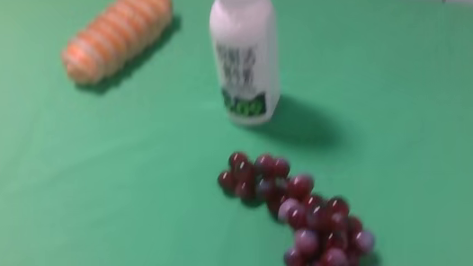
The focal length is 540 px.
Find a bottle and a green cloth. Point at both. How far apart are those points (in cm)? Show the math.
Bottle: pixel (243, 19), depth ≈ 42.6 cm
Green cloth: pixel (87, 197), depth ≈ 48.7 cm
Gap in the image plane ≈ 19.9 cm
Depth gap = 48.7 - 42.6 = 6.1 cm
Distance = sqrt(gap in the image plane^2 + depth gap^2) = sqrt(19.9^2 + 6.1^2) = 20.8 cm
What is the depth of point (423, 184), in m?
0.464
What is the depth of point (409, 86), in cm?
54.0
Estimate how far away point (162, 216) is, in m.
0.466
